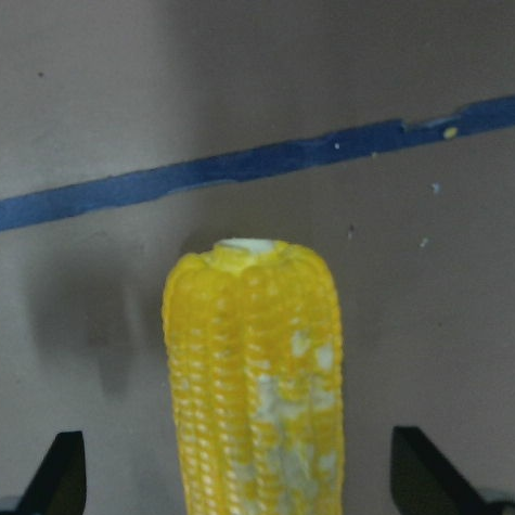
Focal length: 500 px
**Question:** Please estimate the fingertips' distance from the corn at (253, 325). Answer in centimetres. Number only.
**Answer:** 5.0

